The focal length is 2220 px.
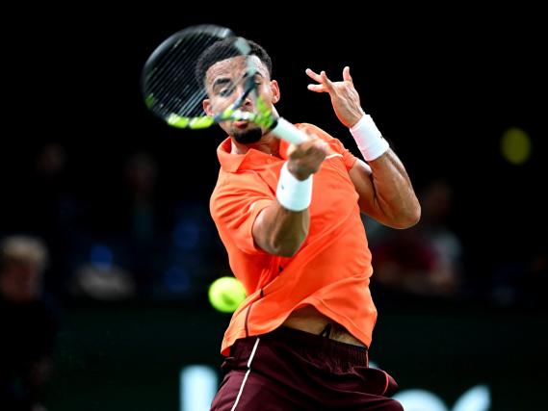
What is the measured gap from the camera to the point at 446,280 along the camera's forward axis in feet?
51.7

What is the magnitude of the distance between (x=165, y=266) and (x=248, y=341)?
788 cm

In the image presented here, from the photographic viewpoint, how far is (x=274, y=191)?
26.6 feet

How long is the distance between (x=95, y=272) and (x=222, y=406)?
7.43 m

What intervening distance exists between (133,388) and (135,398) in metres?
0.07

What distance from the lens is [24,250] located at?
13.1 meters

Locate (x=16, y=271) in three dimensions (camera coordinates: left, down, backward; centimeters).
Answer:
(151, 39, -1307)

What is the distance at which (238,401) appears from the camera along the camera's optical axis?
7847 mm

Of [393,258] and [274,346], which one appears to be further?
[393,258]

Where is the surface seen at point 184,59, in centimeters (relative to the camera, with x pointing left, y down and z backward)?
(33, -54, -826)

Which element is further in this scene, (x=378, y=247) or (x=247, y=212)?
(x=378, y=247)

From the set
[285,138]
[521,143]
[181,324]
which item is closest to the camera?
[285,138]

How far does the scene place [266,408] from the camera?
781 centimetres

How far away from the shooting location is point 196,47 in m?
8.24

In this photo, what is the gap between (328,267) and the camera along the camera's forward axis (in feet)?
26.2

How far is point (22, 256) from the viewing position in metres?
13.0

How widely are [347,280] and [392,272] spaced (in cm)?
746

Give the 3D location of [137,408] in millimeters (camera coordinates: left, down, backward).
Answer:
(862, 1281, -13995)

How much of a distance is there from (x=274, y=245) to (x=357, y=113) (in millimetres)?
1394

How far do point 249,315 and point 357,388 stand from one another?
470mm

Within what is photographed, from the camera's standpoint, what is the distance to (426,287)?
1550cm

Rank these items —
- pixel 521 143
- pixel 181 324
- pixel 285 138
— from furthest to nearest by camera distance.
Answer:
pixel 521 143, pixel 181 324, pixel 285 138
